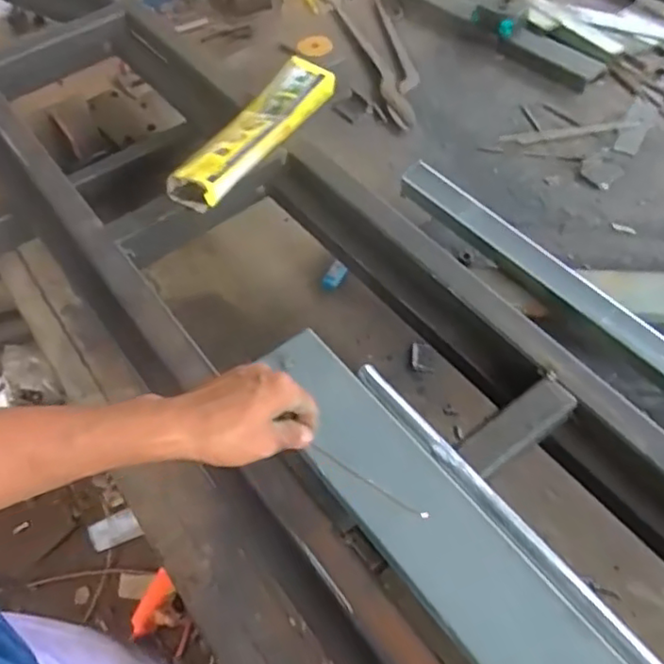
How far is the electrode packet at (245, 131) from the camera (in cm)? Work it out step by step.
Endpoints: (180, 204), (322, 67)
Physical size ~ 28.2 cm
Size in pixels = sqrt((322 - 180)**2 + (204 - 67)**2) = 197 px
Focal length ~ 640 px
Depth = focal length * physical size / size in pixels = 640 * 28.2 / 197 = 91.6 cm
